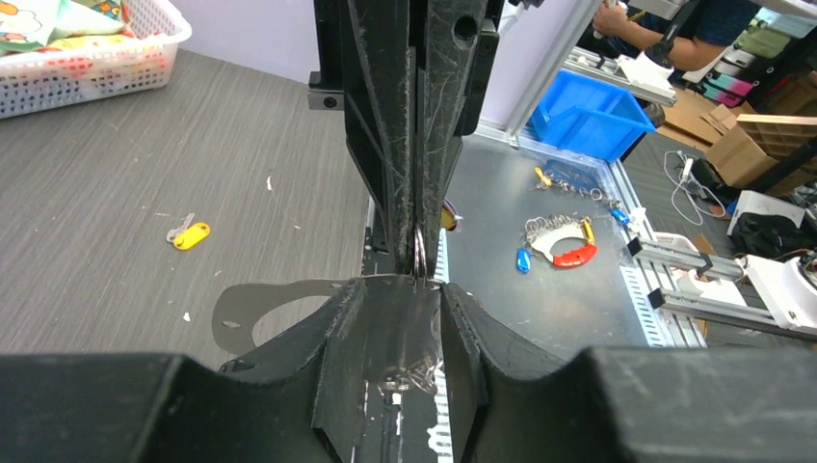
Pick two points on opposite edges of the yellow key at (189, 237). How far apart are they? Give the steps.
Real size ≈ 4.6 cm
Edge pixels: (175, 247), (207, 225)
Size in pixels = sqrt((207 - 175)^2 + (247 - 225)^2) = 39 px
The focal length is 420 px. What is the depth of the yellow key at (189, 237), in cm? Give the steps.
Depth = focal length * real size / size in pixels = 420 * 4.6 / 39 = 49.5 cm
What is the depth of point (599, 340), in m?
0.626
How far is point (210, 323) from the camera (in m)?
0.468
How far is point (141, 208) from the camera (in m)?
0.529
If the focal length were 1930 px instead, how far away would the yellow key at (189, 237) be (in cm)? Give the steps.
Depth = focal length * real size / size in pixels = 1930 * 4.6 / 39 = 227.6 cm
